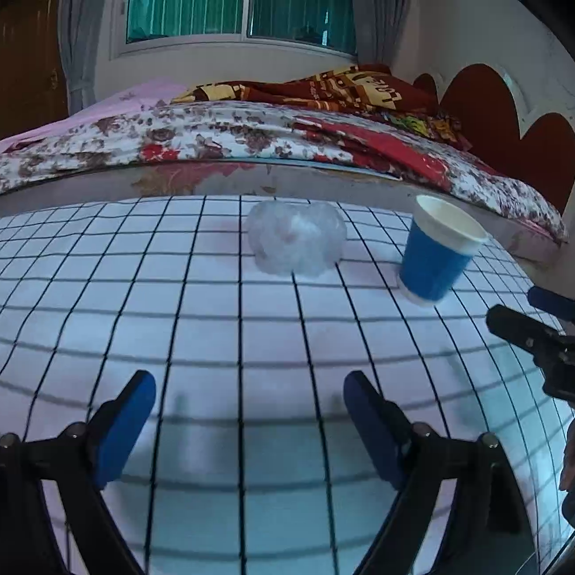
Looking at the picture, what's the actual width of the white tissue? (Unit: inches) Leave out the unit. Answer: 2.3
Compute the depth of the blue paper cup in camera coordinates. (Unit: inches) Leave out the unit. Answer: 6.3
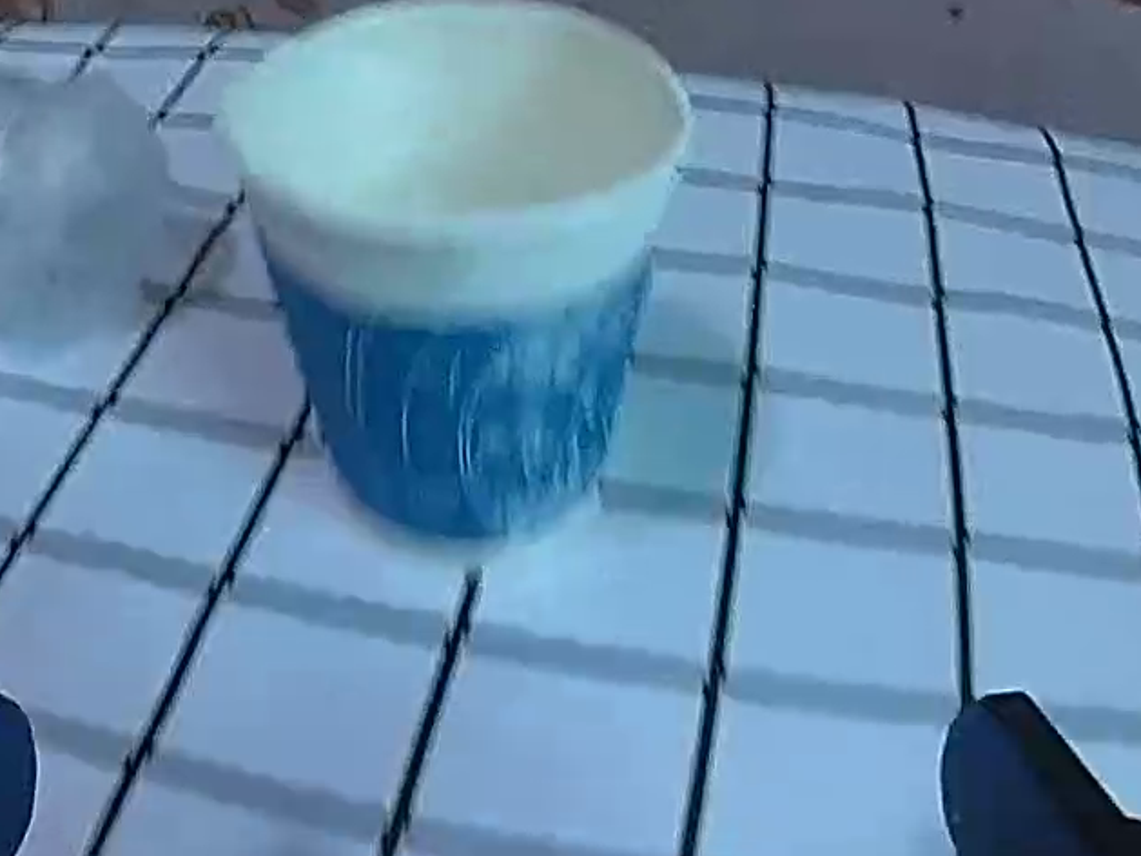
Looking at the picture, what's the actual width of the blue paper cup? (Unit: inches) Leave out the unit. Answer: 2.4
Compute the depth of the blue paper cup in camera coordinates. (Unit: inches) Leave out the unit. Answer: 5.6
